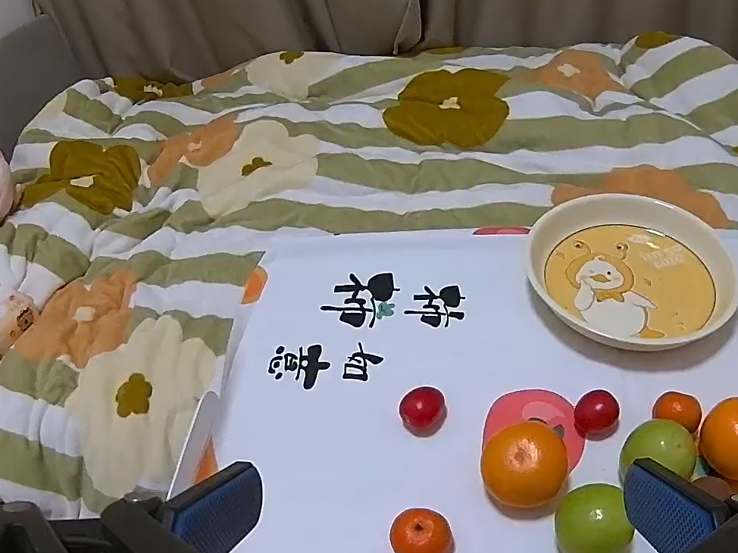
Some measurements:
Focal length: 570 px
Query: Measured from the camera's view, what's the offset of the orange at (524, 460) from the apple at (592, 521) in left/right, up/down and forward/back? In mm, please. A rough figure will do.
Result: 37 to the left; 32 up; 34 forward
Query: is the orange at (524, 460) narrow enough for a gripper opening of 20 mm? Answer yes or no.
Result: no
